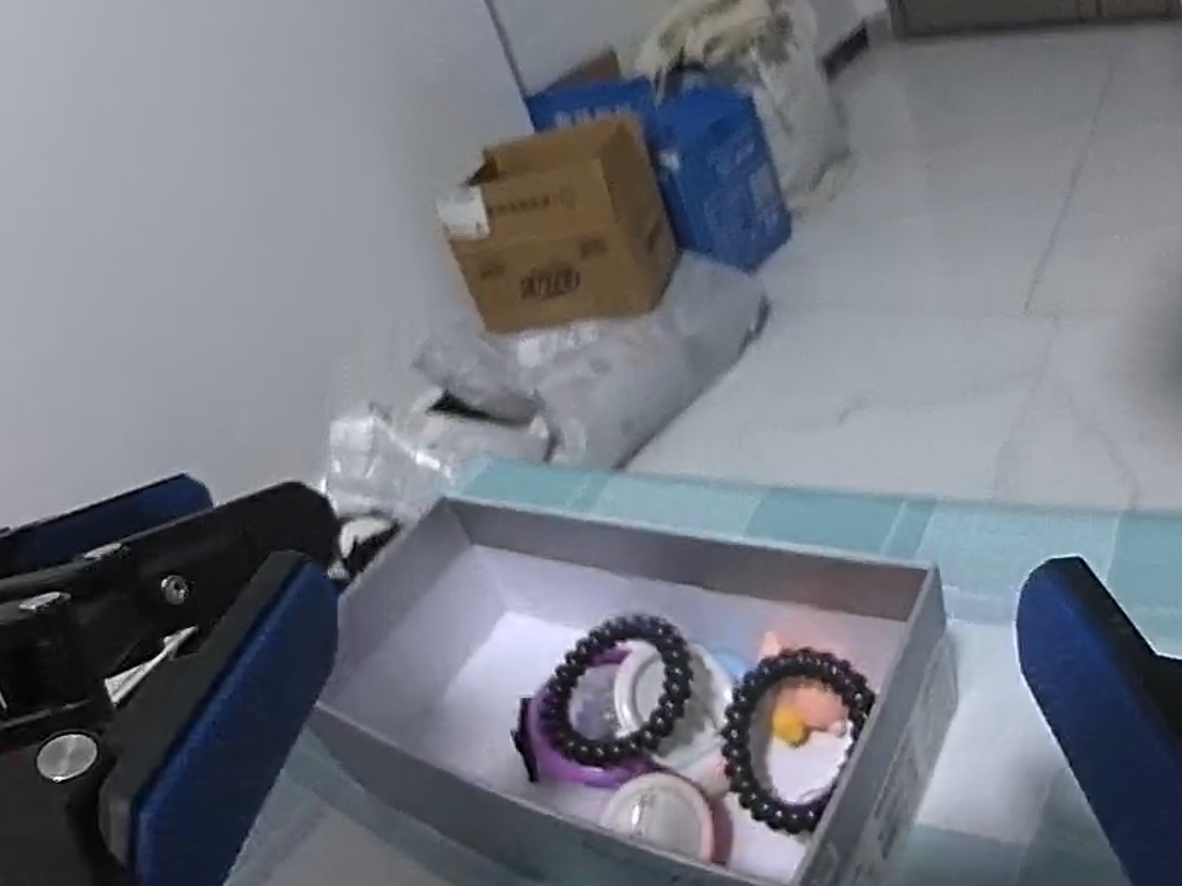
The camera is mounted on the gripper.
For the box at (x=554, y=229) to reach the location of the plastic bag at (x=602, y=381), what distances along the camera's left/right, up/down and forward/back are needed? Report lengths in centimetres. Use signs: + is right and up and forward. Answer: [+6.8, -19.1, -5.7]
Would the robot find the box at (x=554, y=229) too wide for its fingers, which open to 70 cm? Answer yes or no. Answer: No.
